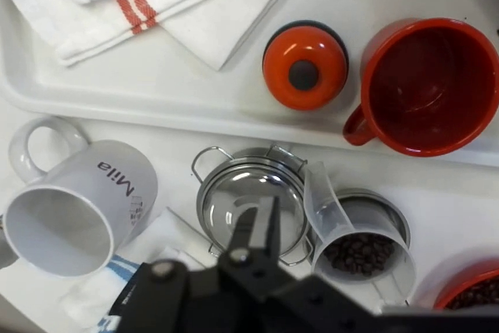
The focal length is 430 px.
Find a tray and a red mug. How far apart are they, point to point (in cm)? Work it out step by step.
Tray: at (174, 115), depth ~ 35.7 cm
Red mug: at (433, 88), depth ~ 35.8 cm
Difference in the image plane ~ 21.8 cm
Depth difference = 35.8 - 35.7 = 0.1 cm
Straight-line distance = sqrt(difference in the image plane**2 + depth difference**2) = sqrt(21.8**2 + 0.1**2) = 21.8 cm
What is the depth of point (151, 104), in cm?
36.6
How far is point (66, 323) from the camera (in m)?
0.476
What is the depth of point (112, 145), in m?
0.380
